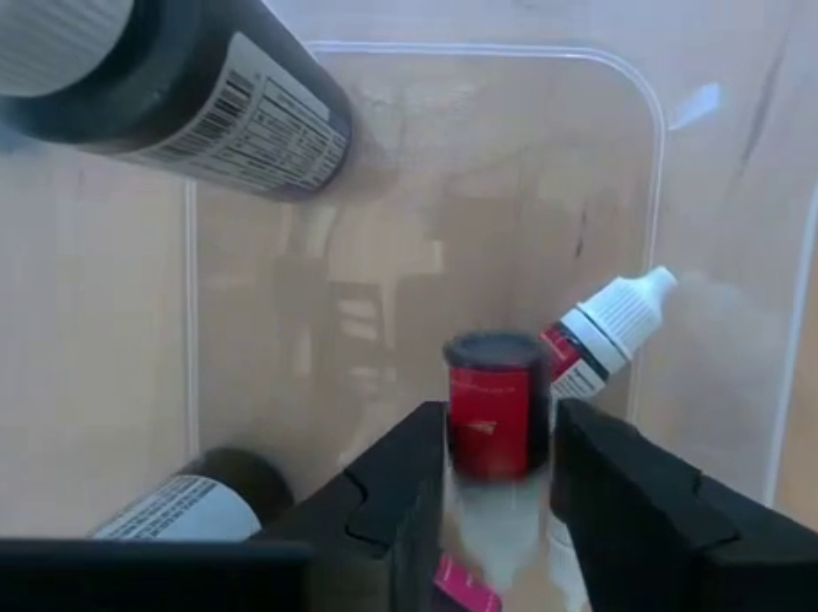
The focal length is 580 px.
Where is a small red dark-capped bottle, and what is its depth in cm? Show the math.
Location: (494, 411)
Endpoints: (496, 332), (503, 479)
Size in the image = sqrt((503 - 496)^2 + (479 - 332)^2) = 147 px
True size ≈ 2.6 cm
Distance from the camera = focal length * true size / size in the image = 580 * 2.6 / 147 = 10.3 cm
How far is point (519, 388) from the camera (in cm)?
9.7
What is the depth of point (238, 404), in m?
0.16
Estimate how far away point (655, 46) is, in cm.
13.8
